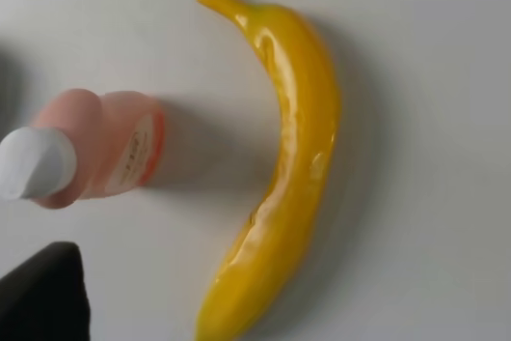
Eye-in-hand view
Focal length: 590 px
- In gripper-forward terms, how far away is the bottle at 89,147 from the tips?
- Approx. 0.13 m.
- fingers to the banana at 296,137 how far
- Approx. 0.19 m.
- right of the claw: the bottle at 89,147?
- No.
